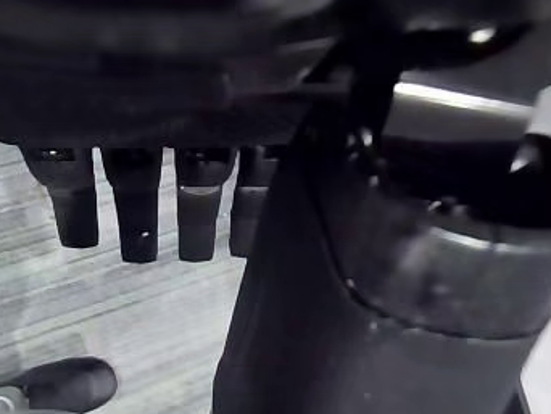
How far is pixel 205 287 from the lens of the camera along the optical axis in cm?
59.9

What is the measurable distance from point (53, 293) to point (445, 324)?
1.852 feet

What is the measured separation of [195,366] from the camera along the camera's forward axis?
1.876ft

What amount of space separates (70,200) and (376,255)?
0.422 feet

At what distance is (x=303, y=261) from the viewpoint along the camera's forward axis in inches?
1.92

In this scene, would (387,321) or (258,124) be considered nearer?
(387,321)

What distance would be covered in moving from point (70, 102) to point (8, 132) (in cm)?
1.9

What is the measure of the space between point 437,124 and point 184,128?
0.110 ft

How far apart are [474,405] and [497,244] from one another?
1.8 cm

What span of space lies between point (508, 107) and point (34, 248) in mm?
581

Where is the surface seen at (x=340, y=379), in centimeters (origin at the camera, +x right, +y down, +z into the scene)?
(0.7, 1.7, 4.8)

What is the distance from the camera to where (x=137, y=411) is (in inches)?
21.01

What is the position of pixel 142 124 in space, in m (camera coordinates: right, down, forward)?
(-0.018, -0.011, 0.068)

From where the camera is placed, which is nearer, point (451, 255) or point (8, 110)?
point (451, 255)

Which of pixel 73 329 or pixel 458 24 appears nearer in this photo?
pixel 458 24

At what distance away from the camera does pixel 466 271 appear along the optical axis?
0.141 ft

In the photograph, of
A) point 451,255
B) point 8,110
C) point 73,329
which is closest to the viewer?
point 451,255

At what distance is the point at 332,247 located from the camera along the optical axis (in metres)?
0.05

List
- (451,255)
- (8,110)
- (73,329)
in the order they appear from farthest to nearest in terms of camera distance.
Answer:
1. (73,329)
2. (8,110)
3. (451,255)

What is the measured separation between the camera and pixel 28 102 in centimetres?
6.0

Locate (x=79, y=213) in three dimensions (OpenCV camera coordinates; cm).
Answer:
(-6.5, 0.2, 15.8)

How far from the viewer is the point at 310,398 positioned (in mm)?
50

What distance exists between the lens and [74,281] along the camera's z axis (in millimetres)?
542
